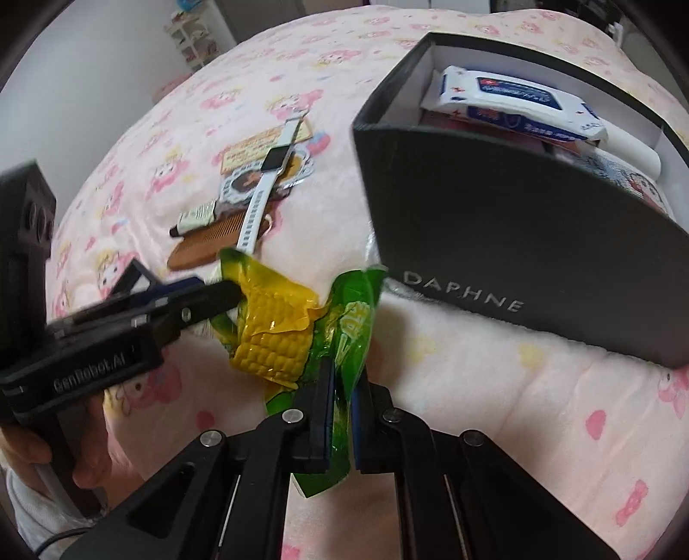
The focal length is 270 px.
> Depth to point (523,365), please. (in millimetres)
119
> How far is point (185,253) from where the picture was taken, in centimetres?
21.3
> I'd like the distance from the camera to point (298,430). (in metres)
0.072
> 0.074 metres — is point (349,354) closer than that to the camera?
nope
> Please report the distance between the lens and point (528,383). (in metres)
0.114
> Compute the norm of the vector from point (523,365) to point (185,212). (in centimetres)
32.5
